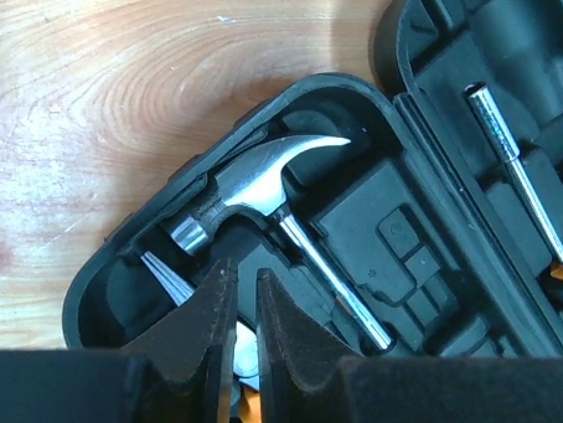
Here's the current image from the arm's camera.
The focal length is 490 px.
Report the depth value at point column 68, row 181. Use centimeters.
Looks like 17.7cm.

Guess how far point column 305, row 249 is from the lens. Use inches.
Estimated at 7.2in.

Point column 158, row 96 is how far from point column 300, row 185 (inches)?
About 2.5in, straight-line.

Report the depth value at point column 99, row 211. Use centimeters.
It's roughly 18.3cm from the lens.

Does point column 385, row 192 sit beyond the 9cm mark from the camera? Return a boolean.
True

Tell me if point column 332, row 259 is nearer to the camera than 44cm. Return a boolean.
True

